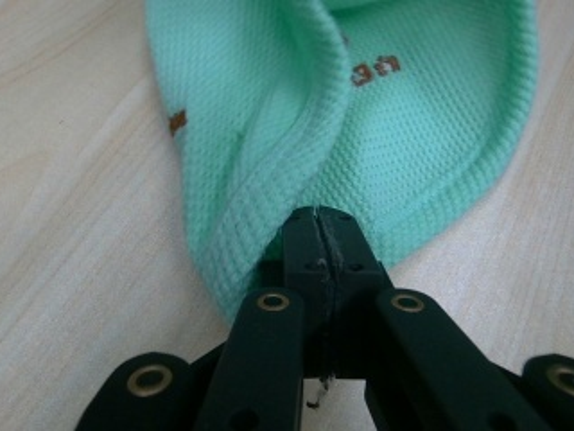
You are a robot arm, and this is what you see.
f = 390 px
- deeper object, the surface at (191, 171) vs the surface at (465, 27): the surface at (465, 27)
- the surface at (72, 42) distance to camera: 13.4 cm
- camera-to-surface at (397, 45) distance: 12.7 cm
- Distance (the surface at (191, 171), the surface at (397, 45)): 7.9 cm
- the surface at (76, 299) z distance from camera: 10.6 cm
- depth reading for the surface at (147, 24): 12.7 cm
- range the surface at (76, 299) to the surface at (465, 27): 14.5 cm
